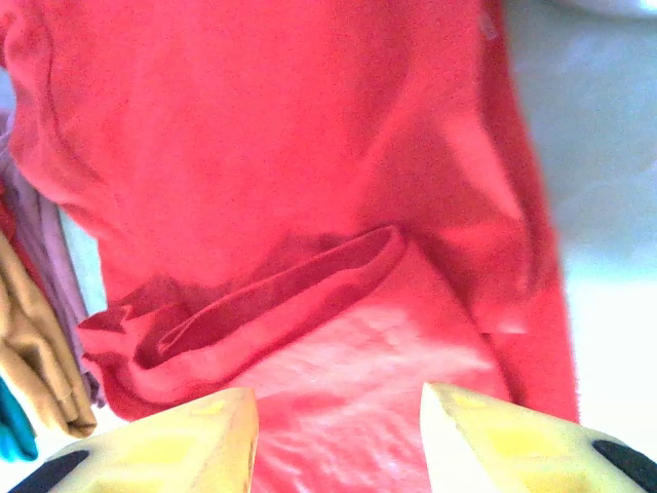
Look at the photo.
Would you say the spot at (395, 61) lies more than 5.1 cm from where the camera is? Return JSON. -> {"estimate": true}
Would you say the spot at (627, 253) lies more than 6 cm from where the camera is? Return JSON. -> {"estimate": true}
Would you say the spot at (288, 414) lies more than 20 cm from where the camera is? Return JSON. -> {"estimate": false}
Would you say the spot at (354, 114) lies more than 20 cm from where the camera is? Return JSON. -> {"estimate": false}
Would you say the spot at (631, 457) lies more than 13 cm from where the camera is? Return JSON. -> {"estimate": false}
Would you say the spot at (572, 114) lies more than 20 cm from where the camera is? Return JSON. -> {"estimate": false}
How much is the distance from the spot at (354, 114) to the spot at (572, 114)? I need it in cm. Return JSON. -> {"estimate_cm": 6.2}
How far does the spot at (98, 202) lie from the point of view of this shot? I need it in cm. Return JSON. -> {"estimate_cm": 21.0}
